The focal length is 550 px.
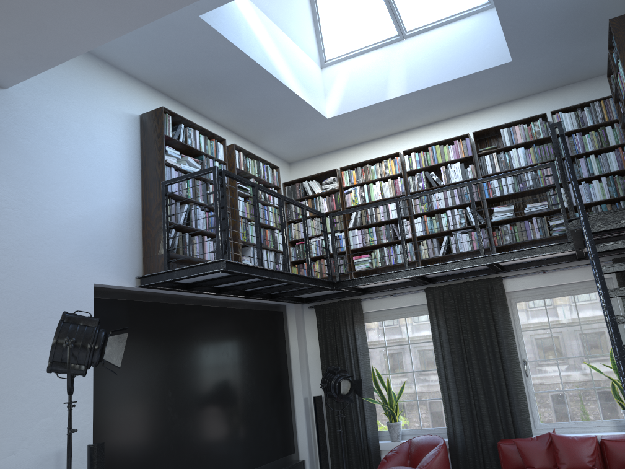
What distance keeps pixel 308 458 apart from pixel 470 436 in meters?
2.04

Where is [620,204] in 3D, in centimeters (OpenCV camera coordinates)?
(330, -32, 585)

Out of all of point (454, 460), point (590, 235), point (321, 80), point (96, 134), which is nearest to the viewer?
point (590, 235)

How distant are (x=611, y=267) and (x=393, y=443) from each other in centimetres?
396

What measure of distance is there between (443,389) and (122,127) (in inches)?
182

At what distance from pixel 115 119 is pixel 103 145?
33 centimetres

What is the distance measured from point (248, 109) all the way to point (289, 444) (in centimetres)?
412

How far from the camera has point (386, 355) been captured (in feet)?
23.6

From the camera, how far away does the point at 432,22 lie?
6.29 meters

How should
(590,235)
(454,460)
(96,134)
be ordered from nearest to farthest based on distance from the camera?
(590,235)
(96,134)
(454,460)

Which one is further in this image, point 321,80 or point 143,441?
point 321,80

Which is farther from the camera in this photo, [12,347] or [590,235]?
[12,347]

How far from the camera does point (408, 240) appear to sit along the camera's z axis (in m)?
6.96

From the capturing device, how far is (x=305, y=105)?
6.37 meters

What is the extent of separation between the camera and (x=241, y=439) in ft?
19.9

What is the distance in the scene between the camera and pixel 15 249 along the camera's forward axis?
12.9 feet

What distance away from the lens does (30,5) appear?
3.22 meters

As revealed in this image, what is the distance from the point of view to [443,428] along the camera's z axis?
6710 millimetres

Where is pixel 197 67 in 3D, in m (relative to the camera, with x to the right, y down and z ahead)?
(-1.13, -1.64, 5.33)

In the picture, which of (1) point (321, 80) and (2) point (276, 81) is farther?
(1) point (321, 80)

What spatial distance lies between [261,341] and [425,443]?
7.31 ft

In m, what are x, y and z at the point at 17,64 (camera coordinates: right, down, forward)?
(-2.07, -1.19, 3.80)

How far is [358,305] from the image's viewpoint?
23.7 feet
